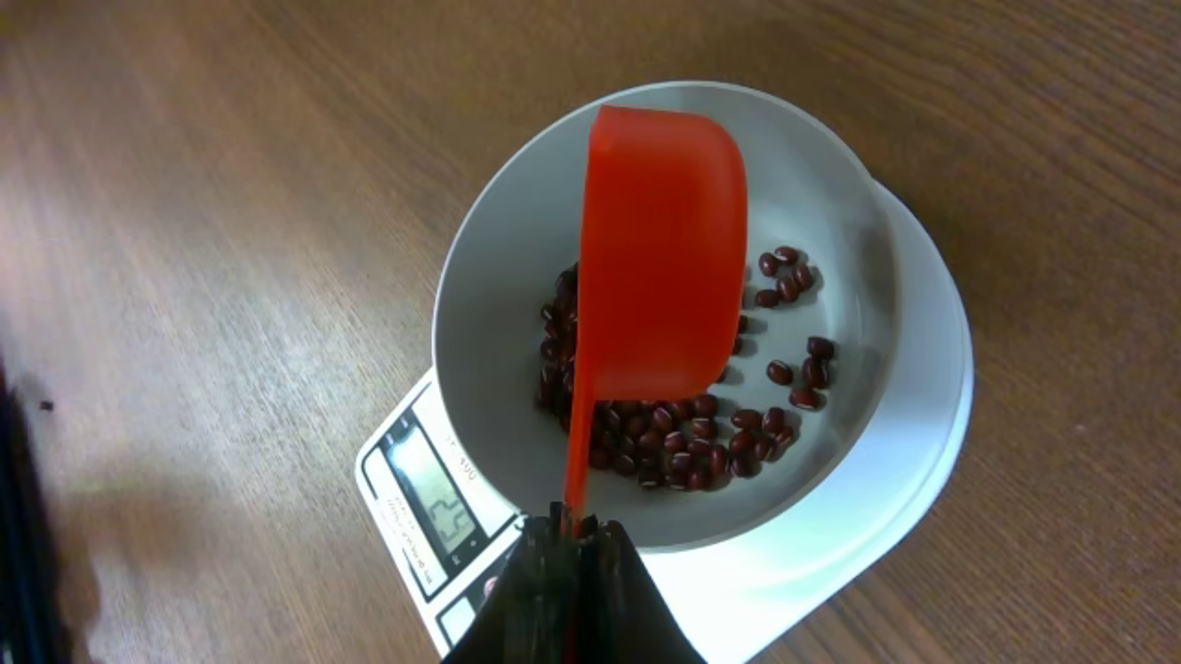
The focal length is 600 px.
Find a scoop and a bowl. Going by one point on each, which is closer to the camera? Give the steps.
Scoop: pixel (661, 257), depth ≈ 10.3 cm
Bowl: pixel (818, 213), depth ≈ 16.1 cm
Depths: 10.3 < 16.1
Closer to the camera: scoop
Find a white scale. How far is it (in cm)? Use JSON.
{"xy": [449, 524], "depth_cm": 23.1}
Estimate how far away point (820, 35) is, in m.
0.24
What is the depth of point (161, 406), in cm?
35.1
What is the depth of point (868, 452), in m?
0.16
